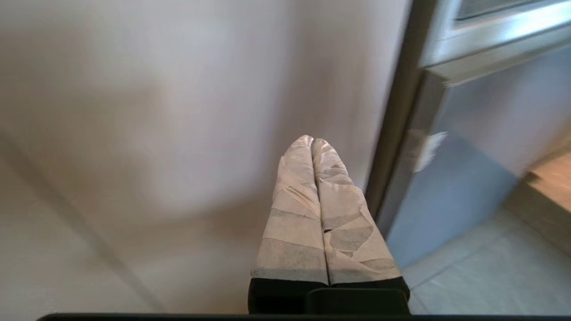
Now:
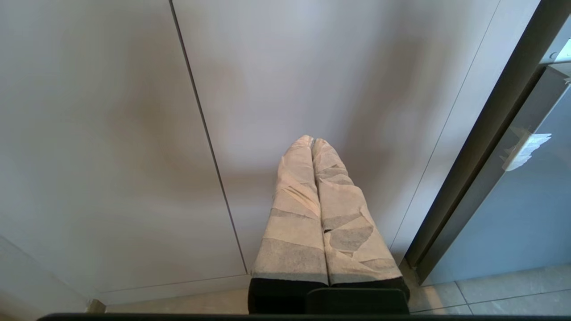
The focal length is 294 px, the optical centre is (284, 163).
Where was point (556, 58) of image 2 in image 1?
[430, 60]
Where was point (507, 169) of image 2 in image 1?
[416, 170]
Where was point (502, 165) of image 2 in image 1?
[409, 167]
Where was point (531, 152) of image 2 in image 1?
[434, 151]
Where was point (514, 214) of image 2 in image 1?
[430, 204]
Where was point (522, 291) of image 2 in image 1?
[451, 261]
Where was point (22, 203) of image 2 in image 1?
out of view
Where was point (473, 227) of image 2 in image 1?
[399, 225]
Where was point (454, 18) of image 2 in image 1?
[329, 37]
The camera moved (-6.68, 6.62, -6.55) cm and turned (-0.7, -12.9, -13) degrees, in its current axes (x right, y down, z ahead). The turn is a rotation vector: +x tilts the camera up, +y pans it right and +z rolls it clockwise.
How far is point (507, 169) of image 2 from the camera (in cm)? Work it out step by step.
Same point in image 1: (416, 170)
Lens distortion: small
Without the rotation = (416, 170) rotated by (0.7, 12.9, 13) degrees = (500, 209)
Disparity in y = 209 - 169 = 40 px
Pixels from centre = 209 - 163 = 46 px
Depth = (focal length × move down - pixels from centre × move ahead) / disparity = (294 × 6.62 - 46 × (-6.55)) / 40 = (1946.28 - (-301.3)) / 40 = 2247.58 / 40 = 56.2 cm
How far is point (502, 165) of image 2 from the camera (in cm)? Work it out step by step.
Same point in image 1: (409, 167)
Lens distortion: small
Without the rotation = (409, 167) rotated by (0.7, 12.9, 13) degrees = (492, 204)
Disparity in y = 204 - 165 = 39 px
Pixels from centre = 204 - 163 = 41 px
Depth = (focal length × move down - pixels from centre × move ahead) / disparity = (294 × 6.62 - 41 × (-6.55)) / 39 = (1946.28 - (-268.55)) / 39 = 2214.83 / 39 = 56.8 cm
